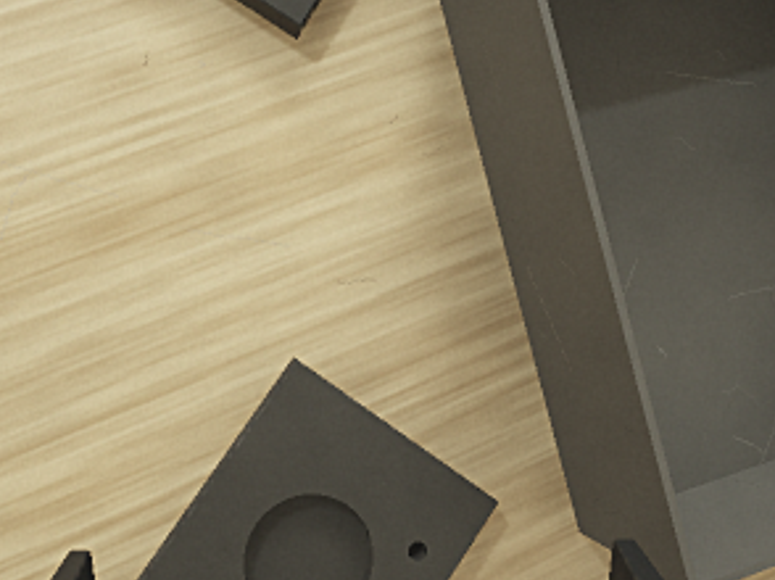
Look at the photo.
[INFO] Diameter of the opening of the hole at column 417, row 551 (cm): 0.5
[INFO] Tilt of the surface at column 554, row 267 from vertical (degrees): 0
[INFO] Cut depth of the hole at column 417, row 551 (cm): 0.5
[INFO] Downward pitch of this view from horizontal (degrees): 76
